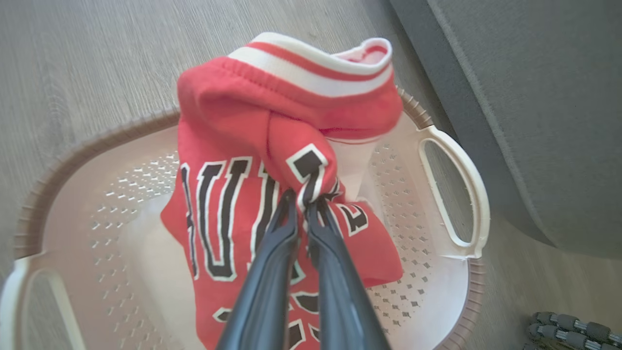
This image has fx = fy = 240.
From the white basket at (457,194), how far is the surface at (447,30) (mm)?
240 millimetres.
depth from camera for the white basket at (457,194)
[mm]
374 millimetres.
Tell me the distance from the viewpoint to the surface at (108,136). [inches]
6 inches.
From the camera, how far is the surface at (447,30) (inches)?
10 inches.
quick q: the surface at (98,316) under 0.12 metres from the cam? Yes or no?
No.
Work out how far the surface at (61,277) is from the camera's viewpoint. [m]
0.14 metres.
